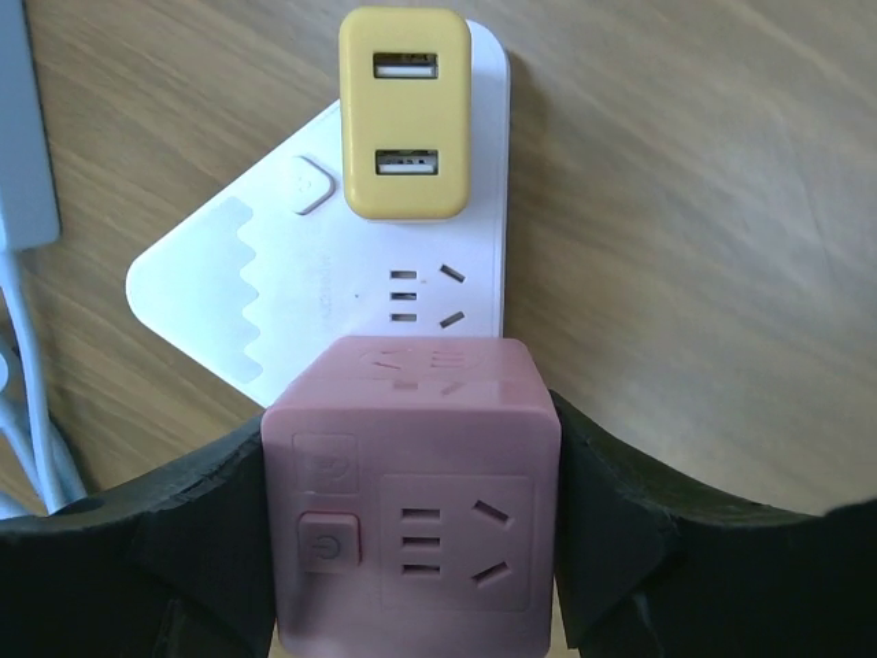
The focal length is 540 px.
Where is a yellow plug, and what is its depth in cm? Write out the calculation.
Location: (406, 111)
Edge pixels: (341, 113), (470, 113)
Span in the image = 470 − 341 = 129 px
True span ≈ 2.8 cm
Depth = focal length × true span ÷ span in the image = 540 × 2.8 ÷ 129 = 11.7 cm
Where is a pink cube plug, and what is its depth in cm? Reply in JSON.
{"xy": [411, 494], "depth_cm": 10.6}
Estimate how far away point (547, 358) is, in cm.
19.5
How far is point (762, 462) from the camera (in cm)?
18.5
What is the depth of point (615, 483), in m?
0.083
